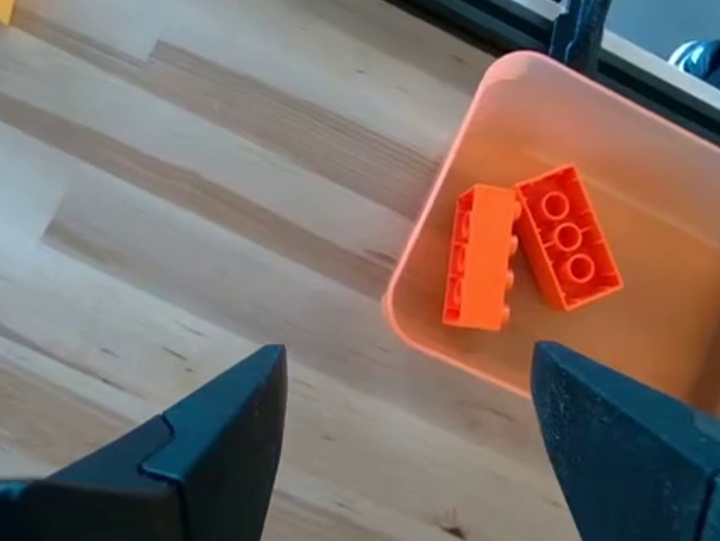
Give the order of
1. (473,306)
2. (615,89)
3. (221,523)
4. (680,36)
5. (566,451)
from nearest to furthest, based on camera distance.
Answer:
(221,523) → (566,451) → (473,306) → (615,89) → (680,36)

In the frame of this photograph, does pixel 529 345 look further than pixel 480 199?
Yes

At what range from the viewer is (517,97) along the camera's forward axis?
9.90 inches

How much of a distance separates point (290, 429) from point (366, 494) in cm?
5.0

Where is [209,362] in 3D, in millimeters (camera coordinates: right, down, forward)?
(-73, 44, 266)

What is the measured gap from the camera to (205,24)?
274 mm

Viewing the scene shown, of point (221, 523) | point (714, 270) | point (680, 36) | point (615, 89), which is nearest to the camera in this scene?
point (221, 523)

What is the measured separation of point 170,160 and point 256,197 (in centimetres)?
4.6

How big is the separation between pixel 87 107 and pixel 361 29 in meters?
0.142

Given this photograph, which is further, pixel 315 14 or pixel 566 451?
pixel 315 14

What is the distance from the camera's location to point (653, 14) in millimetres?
1255

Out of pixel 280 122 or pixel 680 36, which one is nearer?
pixel 280 122

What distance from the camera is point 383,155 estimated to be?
28.0 cm

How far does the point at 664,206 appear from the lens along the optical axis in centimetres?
28.5

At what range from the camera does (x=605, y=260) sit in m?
0.264

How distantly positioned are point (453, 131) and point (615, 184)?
89mm

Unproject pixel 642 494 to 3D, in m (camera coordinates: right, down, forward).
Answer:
(0.037, 0.029, 0.071)

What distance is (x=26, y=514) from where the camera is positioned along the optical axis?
0.035 meters

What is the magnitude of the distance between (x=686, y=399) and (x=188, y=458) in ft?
0.987

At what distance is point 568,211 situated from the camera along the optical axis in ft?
0.889

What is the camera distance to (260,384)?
0.280 feet

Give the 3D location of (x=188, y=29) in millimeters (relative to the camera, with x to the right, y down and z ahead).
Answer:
(-85, -120, 273)

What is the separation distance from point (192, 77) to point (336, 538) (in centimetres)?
23.8
